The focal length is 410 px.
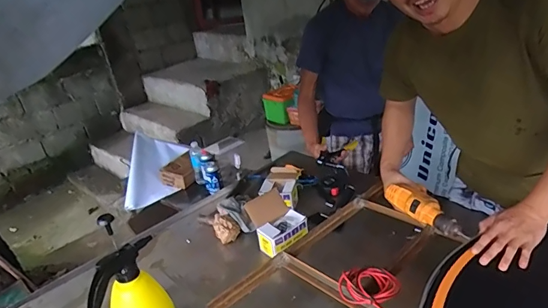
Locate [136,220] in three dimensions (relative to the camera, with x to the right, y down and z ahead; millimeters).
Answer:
(-743, 358, 2216)

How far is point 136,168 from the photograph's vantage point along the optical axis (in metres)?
2.081

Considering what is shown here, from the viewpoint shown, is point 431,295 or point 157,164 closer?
point 431,295

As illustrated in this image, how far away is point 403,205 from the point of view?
42.12 inches

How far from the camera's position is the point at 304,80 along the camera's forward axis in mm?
1677

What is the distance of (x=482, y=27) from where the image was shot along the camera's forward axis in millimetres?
899

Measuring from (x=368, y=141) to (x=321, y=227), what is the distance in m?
0.721

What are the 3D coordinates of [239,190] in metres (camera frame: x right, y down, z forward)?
(-0.129, 0.136, 1.537)

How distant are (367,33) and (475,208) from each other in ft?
2.451

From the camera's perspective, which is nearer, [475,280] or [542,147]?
[475,280]

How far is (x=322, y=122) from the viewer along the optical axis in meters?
1.813

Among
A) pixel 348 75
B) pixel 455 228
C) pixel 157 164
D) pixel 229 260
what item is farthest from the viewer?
pixel 157 164

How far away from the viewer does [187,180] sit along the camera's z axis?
6.808ft

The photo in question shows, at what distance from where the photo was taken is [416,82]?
1144 mm

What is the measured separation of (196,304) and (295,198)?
494mm

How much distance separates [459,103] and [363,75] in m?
0.618

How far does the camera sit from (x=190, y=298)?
3.597 feet

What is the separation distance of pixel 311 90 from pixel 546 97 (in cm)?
92.3

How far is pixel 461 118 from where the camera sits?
111.3cm

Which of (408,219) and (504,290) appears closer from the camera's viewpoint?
(504,290)

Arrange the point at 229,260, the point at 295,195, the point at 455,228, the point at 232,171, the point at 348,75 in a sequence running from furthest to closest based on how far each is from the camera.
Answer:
the point at 232,171, the point at 348,75, the point at 295,195, the point at 229,260, the point at 455,228

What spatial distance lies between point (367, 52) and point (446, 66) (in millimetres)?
604

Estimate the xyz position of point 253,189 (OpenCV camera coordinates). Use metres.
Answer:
(-0.078, 0.135, 1.549)
